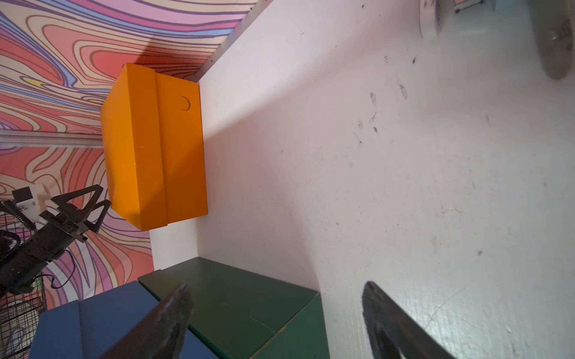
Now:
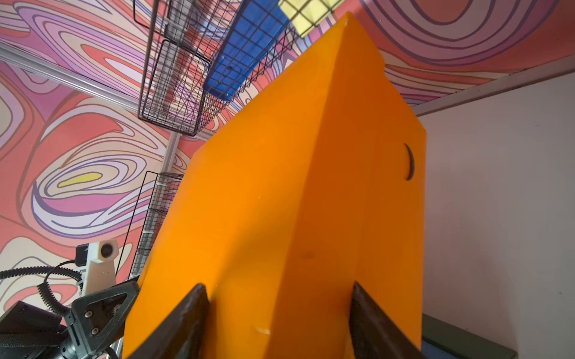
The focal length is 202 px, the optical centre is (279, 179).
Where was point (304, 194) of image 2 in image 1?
moved
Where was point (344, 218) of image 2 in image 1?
moved
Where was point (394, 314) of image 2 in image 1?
moved
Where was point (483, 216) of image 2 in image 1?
[292, 148]
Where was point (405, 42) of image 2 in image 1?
out of view
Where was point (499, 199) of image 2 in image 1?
[300, 123]
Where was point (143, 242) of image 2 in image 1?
out of view
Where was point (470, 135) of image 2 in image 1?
[272, 47]
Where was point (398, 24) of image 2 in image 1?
out of view
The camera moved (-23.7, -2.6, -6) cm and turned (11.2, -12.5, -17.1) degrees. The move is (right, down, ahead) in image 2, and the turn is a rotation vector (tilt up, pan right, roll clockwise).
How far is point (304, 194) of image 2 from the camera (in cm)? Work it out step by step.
Same point in image 1: it moved, so can't triangulate
Depth ≈ 8.1 cm
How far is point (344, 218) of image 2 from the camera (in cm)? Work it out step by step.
Same point in image 1: it moved, so can't triangulate
Depth ≈ 9.2 cm
